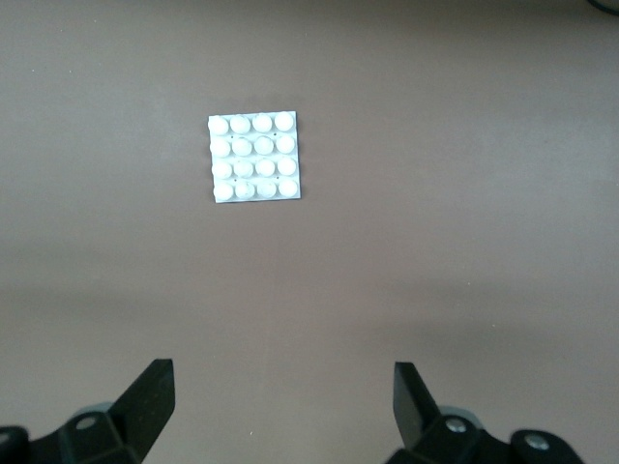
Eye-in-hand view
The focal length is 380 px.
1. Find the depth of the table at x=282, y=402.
598 millimetres
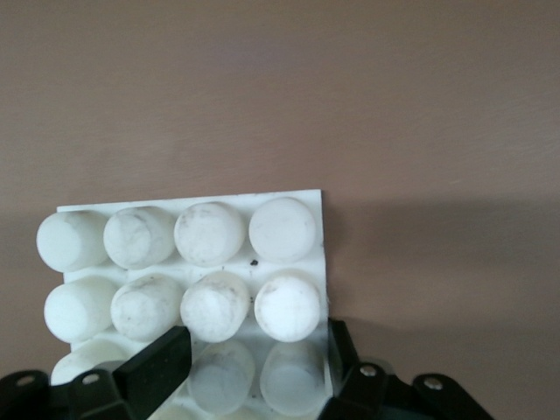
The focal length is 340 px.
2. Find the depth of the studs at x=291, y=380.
135 millimetres
